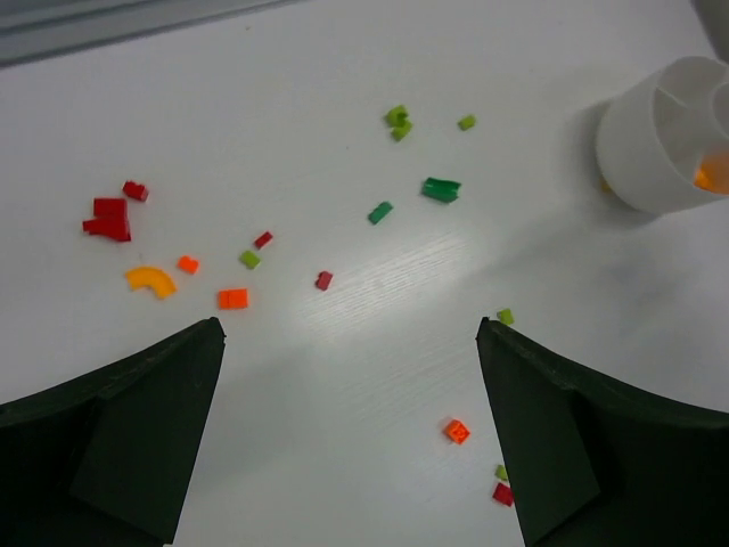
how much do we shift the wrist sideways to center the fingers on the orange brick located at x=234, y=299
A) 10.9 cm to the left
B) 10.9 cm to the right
A
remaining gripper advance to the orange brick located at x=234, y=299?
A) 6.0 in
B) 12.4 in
A
